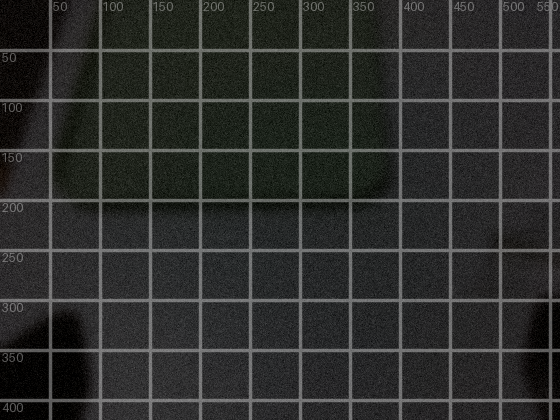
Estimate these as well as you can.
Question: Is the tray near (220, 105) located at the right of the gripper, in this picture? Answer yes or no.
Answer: No.

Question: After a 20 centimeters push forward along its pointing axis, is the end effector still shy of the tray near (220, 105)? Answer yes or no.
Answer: Yes.

